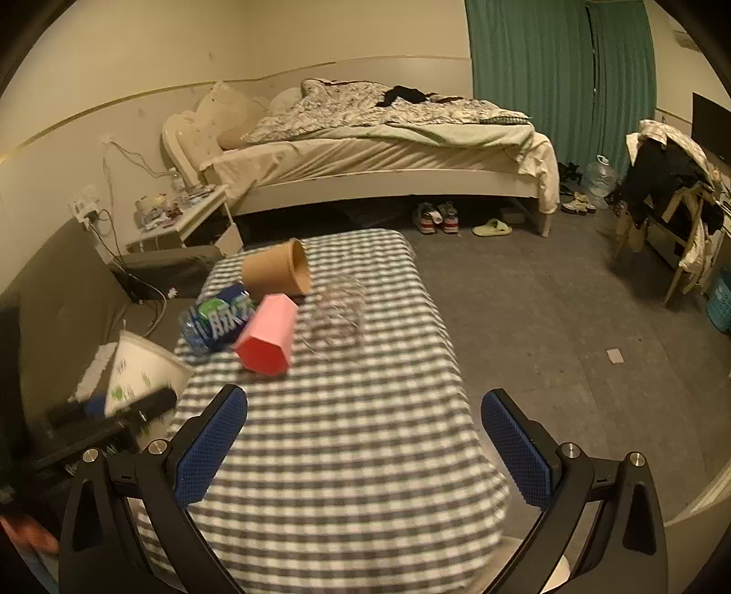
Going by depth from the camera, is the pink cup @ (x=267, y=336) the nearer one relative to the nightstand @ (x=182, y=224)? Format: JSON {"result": true}
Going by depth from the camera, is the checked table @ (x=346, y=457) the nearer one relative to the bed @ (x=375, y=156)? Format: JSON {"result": true}
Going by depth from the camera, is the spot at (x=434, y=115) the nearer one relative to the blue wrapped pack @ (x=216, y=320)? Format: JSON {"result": false}
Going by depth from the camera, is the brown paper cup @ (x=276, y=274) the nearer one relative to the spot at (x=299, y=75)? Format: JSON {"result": true}
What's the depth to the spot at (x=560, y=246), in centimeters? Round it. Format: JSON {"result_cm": 133}
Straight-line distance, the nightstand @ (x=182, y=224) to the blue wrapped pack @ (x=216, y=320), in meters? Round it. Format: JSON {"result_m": 0.88}
